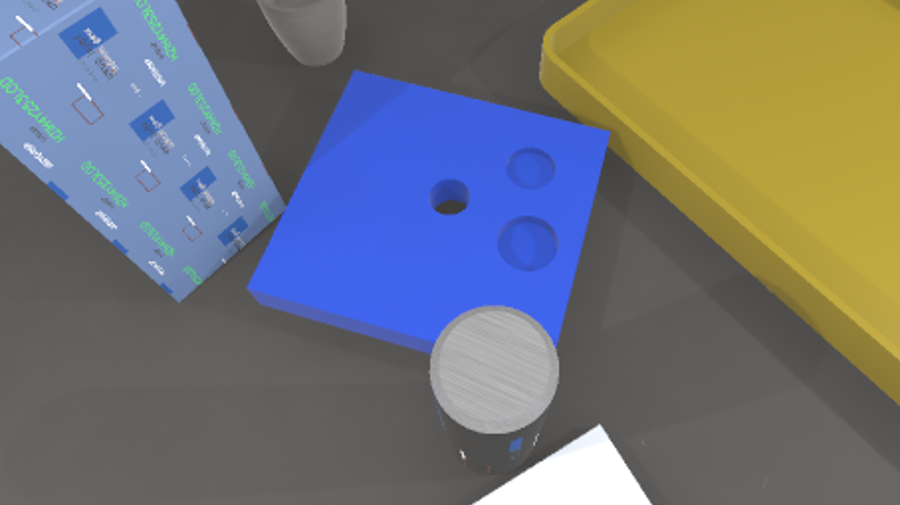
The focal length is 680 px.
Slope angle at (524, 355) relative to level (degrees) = 0
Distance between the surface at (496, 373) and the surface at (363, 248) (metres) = 0.17
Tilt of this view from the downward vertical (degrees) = 25
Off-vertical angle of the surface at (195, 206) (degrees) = 0
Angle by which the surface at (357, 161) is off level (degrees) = 0
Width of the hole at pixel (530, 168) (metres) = 0.03
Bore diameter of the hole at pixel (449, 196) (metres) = 0.03
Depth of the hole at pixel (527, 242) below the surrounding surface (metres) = 0.01
